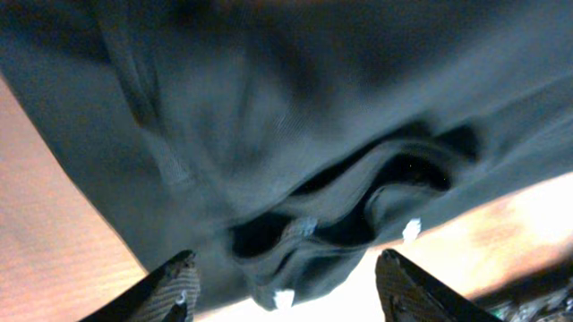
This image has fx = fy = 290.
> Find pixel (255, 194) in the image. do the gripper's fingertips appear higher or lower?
lower
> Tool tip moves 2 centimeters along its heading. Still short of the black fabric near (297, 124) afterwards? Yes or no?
yes
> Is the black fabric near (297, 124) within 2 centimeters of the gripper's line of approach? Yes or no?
no
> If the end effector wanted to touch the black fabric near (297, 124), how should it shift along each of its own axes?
right: 0.4 centimeters; up: 3.7 centimeters; forward: 3.2 centimeters
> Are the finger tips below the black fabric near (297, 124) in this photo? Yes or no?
yes
